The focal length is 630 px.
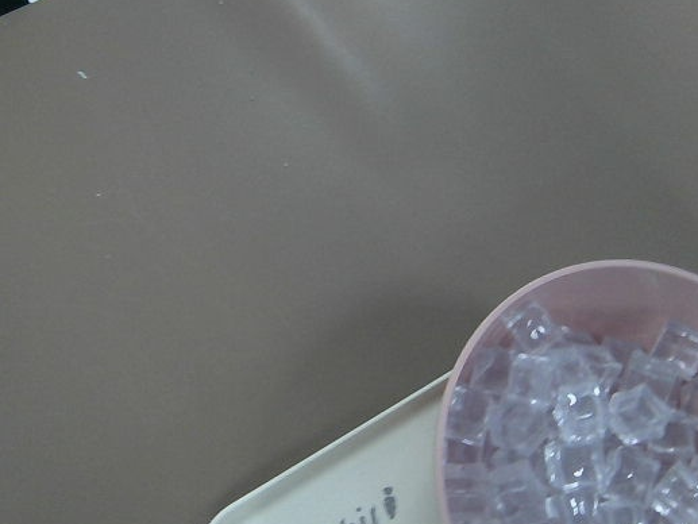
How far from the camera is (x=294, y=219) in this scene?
0.42 metres

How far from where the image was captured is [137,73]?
1.455ft

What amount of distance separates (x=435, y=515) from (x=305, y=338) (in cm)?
12.8

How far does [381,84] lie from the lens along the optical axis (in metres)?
0.46

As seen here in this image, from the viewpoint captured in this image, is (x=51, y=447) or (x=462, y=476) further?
(x=51, y=447)

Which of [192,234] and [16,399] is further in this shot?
[192,234]

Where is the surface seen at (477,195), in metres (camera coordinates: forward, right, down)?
(0.438, 0.089, -0.046)

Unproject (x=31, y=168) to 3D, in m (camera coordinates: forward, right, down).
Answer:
(0.410, -0.209, -0.062)

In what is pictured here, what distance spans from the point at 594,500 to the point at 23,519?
0.30 m

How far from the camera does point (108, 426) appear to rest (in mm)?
359

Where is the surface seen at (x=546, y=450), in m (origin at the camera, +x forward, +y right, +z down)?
(0.319, 0.100, 0.096)

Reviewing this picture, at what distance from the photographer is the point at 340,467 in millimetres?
363

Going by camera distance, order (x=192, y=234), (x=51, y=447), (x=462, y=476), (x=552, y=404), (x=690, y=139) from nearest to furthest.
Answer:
(x=462, y=476), (x=552, y=404), (x=51, y=447), (x=192, y=234), (x=690, y=139)

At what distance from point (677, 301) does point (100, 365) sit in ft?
1.08

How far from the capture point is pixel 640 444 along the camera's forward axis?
328 millimetres

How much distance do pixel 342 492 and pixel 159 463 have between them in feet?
0.35

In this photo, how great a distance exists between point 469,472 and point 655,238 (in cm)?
23.9

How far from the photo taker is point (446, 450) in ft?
0.98

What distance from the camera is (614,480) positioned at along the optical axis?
32.2 centimetres

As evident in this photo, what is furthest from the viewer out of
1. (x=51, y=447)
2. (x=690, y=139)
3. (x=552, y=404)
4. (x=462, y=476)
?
(x=690, y=139)

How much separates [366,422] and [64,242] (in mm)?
221

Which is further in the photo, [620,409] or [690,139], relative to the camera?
[690,139]

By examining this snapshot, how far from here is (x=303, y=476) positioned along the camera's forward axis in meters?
0.36
